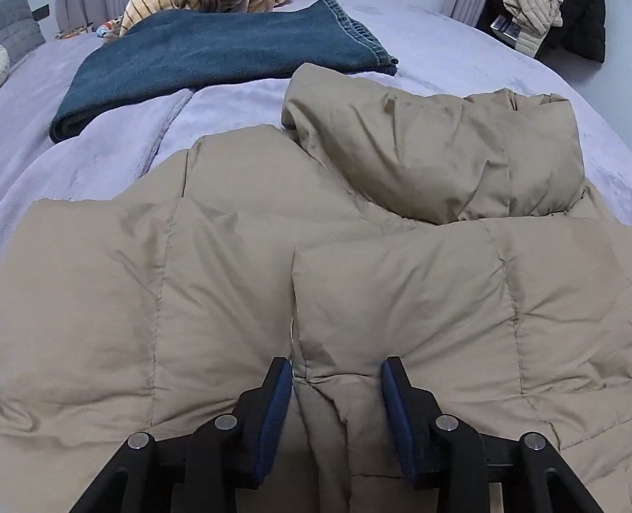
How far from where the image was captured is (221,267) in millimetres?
117

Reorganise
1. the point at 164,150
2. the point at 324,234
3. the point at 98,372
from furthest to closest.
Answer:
the point at 164,150
the point at 324,234
the point at 98,372

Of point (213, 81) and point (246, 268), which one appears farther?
point (213, 81)

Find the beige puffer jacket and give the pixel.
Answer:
(217, 298)

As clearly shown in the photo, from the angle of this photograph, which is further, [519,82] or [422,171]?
[519,82]

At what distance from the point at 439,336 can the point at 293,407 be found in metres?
0.061

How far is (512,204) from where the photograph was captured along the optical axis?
15.6 centimetres

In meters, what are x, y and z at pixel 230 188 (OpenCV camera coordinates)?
(-0.043, -0.035, 0.145)

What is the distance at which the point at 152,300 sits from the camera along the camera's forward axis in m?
0.108

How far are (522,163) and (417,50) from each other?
42.6 cm

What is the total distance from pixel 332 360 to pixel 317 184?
0.090 m

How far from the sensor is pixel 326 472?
0.274 feet

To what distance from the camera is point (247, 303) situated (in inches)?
4.44

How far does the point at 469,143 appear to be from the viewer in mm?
159

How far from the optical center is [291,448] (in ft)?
0.291

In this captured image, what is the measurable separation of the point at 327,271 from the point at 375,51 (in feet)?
1.079

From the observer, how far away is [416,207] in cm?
15.9

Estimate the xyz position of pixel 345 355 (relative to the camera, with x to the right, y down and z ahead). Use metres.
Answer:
(0.011, 0.036, 0.104)
